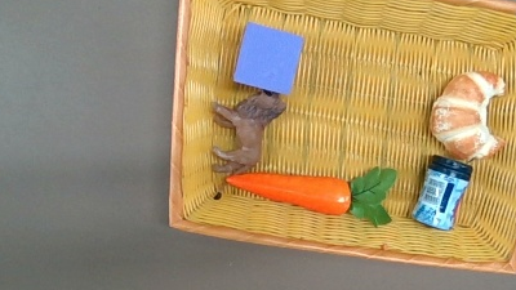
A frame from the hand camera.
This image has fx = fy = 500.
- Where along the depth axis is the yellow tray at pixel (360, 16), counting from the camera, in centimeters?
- 54.4cm
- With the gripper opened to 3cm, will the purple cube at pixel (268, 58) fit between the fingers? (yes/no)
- no
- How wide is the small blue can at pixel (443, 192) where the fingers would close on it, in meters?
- 0.045m
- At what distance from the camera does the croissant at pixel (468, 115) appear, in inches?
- 21.2in
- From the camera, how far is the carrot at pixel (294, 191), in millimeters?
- 566mm
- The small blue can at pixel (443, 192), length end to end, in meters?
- 0.079m
